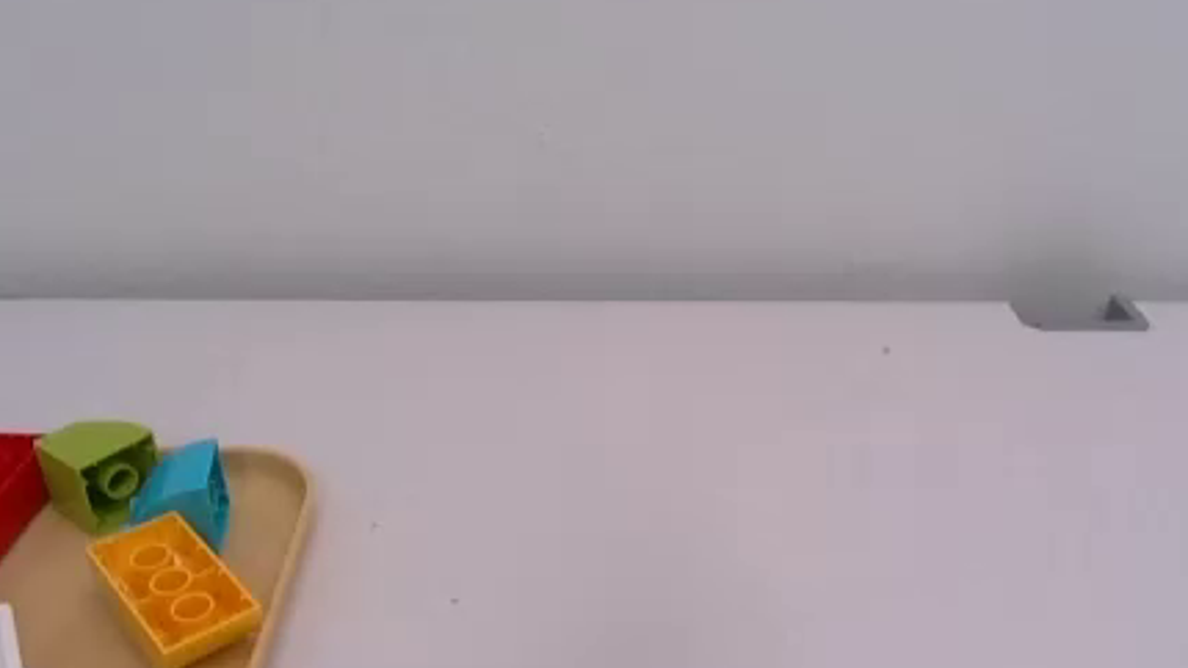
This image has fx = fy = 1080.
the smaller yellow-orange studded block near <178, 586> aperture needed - 35 mm
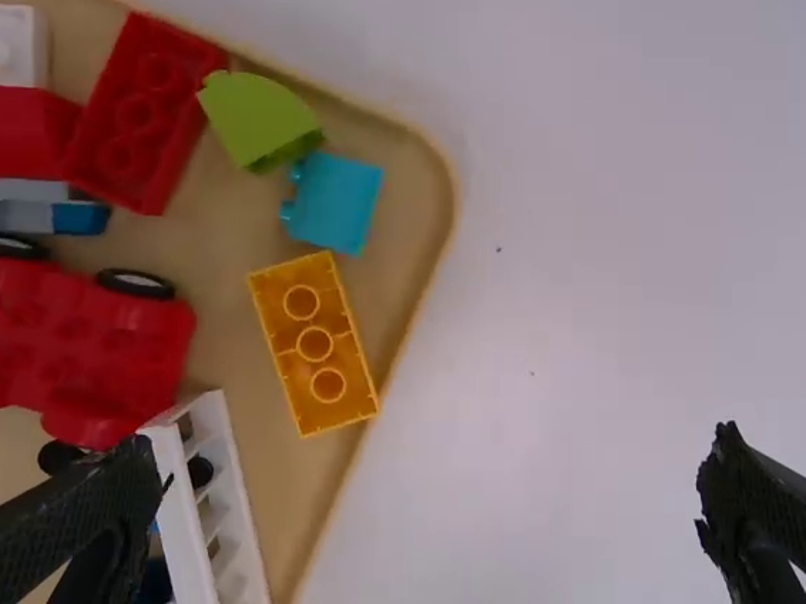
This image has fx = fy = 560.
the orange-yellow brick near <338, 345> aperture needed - 33 mm
